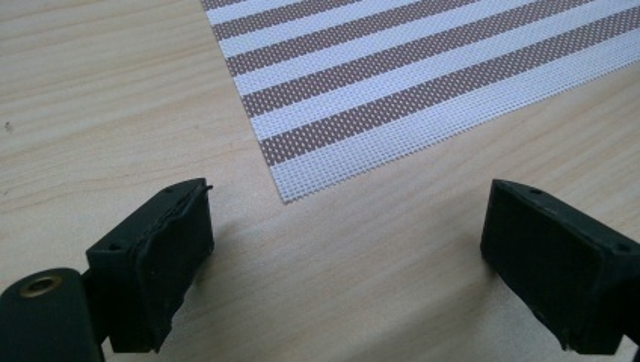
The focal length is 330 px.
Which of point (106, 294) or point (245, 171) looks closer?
point (106, 294)

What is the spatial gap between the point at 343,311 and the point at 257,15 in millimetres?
133

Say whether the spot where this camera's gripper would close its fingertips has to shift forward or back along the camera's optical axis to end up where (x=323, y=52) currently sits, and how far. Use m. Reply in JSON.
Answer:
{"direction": "forward", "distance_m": 0.027}

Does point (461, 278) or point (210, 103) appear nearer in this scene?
point (461, 278)

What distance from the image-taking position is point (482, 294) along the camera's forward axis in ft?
0.312

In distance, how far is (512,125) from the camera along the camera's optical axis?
0.123 metres

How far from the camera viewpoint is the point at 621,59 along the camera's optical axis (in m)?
0.138

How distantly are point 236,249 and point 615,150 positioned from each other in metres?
0.138

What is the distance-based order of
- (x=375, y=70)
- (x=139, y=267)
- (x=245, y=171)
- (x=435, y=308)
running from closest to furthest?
(x=139, y=267) < (x=435, y=308) < (x=245, y=171) < (x=375, y=70)

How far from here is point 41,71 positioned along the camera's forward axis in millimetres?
135

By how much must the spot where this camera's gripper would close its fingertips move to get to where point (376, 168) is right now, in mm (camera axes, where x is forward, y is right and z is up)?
(1, 10, 12)

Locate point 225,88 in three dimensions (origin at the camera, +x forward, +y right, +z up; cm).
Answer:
(13.1, -3.8, 3.7)

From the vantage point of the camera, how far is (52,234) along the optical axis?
0.104 meters

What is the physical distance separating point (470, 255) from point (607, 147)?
0.233 feet

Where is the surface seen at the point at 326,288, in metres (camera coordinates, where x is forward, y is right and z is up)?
(0.096, 0.002, -0.032)

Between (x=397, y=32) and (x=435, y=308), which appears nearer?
(x=435, y=308)

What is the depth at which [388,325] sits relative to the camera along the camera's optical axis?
0.300ft

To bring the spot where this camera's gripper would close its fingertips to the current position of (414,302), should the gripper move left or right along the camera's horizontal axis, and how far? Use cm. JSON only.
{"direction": "right", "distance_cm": 1.8}

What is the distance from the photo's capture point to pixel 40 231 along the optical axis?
104 millimetres

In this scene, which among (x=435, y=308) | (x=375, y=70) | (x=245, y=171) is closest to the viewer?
(x=435, y=308)

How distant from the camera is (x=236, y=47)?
0.142 metres

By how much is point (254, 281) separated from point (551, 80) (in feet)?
0.456

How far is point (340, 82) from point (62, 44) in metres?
0.124

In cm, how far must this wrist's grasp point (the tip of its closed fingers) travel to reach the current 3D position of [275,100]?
5.0

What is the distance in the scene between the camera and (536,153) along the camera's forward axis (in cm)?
11.7

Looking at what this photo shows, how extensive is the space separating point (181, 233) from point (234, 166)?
0.042 metres

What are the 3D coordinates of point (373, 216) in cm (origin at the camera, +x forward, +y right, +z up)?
(10.6, 1.7, -1.1)
